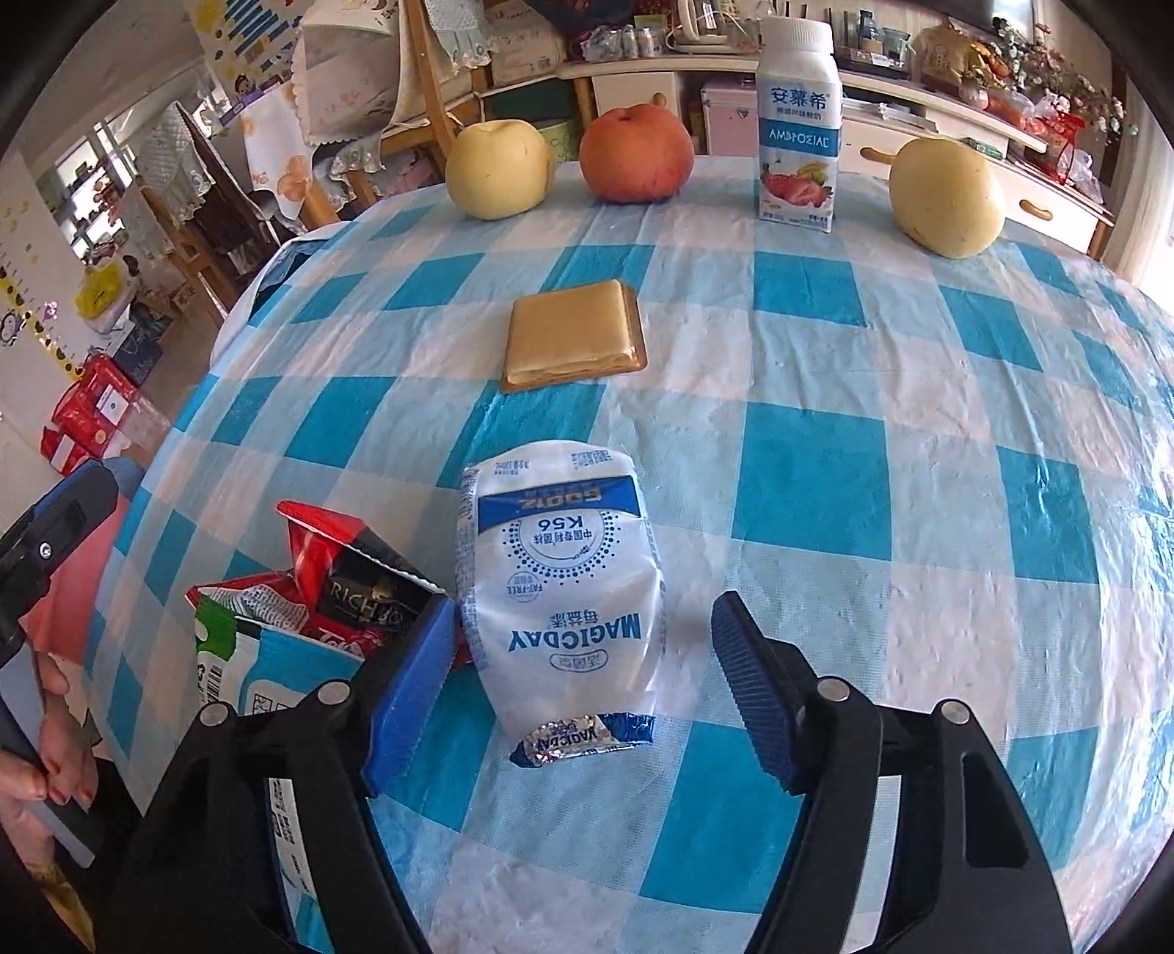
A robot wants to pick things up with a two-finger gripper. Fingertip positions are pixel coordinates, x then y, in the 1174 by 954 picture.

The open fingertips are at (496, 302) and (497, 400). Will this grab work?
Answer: No

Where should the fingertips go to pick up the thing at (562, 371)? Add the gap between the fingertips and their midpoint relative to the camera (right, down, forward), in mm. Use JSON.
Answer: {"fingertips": [[541, 404], [577, 283]], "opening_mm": 83, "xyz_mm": [-13, -68, 196]}

